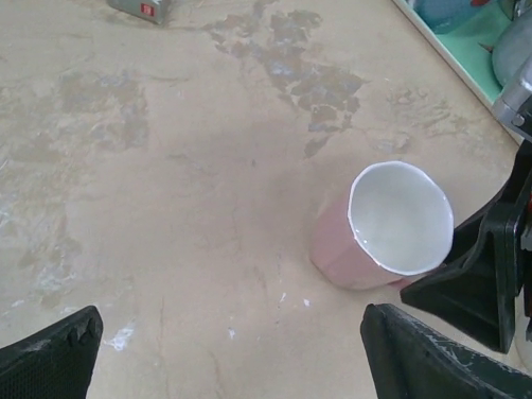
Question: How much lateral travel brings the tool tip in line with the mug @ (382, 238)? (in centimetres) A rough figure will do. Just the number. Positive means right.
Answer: +10

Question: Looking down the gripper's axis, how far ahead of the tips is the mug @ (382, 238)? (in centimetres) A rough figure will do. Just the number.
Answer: 17

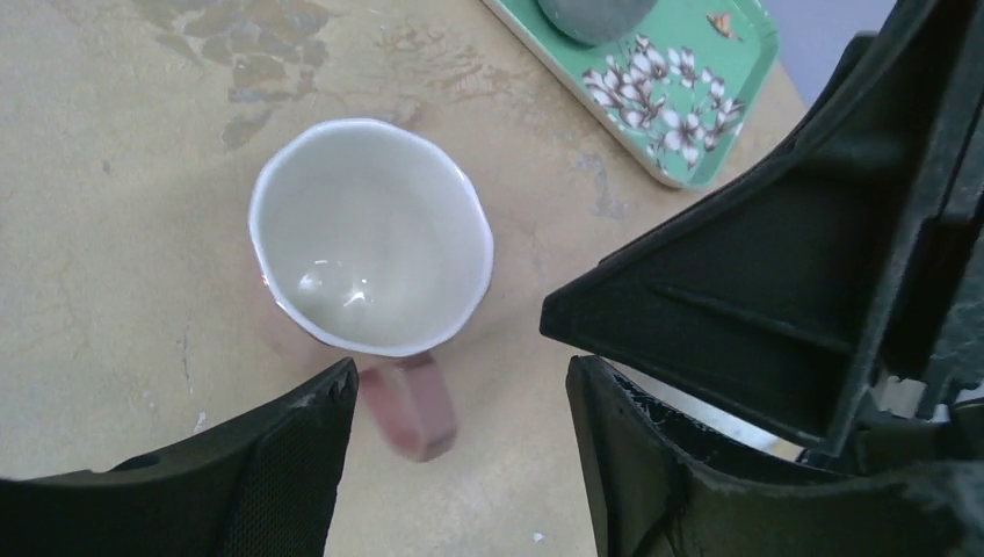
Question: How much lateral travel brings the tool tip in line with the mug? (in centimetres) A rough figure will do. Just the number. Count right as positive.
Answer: -6

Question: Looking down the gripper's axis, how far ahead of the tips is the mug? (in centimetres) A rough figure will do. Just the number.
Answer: 7

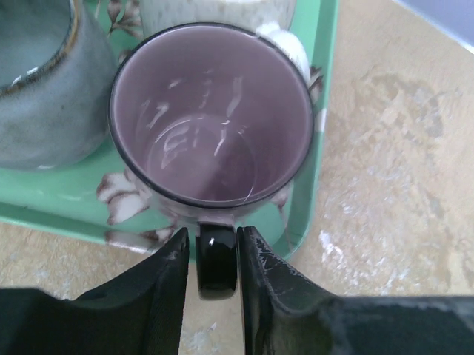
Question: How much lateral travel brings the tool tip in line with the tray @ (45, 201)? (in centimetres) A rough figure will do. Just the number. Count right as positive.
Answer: -11

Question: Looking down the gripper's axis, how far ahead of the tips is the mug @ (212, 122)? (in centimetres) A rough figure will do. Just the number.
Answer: 5

